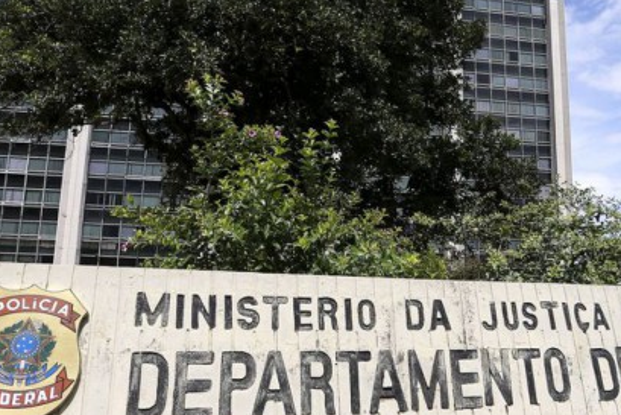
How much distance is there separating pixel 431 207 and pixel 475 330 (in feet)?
42.4

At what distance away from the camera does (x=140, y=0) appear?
1478 centimetres

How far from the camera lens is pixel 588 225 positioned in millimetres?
11451

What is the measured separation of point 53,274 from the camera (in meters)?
4.64

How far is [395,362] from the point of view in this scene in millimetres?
4931

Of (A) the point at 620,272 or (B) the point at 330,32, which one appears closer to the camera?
(A) the point at 620,272

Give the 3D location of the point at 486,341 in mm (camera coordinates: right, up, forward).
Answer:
(1267, -956, 5234)

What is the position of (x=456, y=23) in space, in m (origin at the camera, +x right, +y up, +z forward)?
(3.91, 4.93, 19.08)

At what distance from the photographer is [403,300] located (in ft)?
17.1

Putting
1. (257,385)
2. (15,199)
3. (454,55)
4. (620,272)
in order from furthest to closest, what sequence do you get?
(15,199) > (454,55) > (620,272) > (257,385)

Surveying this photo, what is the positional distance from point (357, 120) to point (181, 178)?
16.1 ft

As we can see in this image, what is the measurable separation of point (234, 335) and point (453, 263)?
33.3 ft

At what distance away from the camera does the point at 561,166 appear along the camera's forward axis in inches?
2213

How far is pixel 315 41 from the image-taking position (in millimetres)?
14808

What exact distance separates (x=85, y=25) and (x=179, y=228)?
8.89 metres

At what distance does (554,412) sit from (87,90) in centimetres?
1297

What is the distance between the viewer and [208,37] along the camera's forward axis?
14.8 meters

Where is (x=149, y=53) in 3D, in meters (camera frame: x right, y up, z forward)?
(-3.15, 3.03, 14.49)

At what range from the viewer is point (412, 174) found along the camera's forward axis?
59.0 ft

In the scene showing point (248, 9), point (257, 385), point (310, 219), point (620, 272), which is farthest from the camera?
point (248, 9)

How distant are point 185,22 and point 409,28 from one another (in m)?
4.95

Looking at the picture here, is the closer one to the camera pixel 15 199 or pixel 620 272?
pixel 620 272

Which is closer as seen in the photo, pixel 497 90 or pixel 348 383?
pixel 348 383
